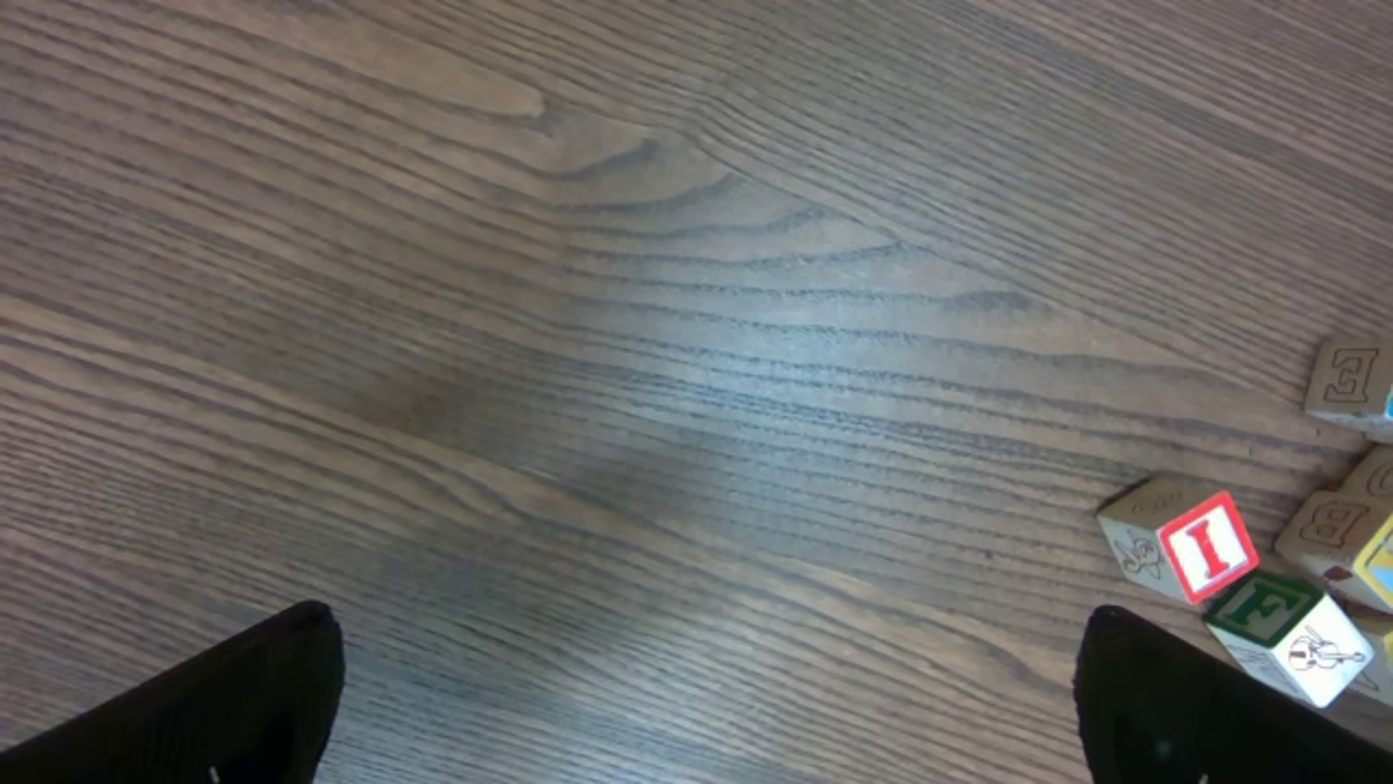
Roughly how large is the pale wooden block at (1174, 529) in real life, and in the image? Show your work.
Actual size ≈ 4.2 cm
Edges: (1151, 483), (1208, 595)
Size in pixels = sqrt((1208 - 1151)^2 + (595 - 483)^2) = 126 px
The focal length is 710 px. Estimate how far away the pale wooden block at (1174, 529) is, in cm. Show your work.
Depth = focal length * actual size / size in pixels = 710 * 4.2 / 126 = 23.7 cm
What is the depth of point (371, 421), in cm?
23.3
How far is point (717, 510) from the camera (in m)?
0.248
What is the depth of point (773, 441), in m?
0.250
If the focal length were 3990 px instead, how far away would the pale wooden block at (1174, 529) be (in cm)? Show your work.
Depth = focal length * actual size / size in pixels = 3990 * 4.2 / 126 = 133.0 cm
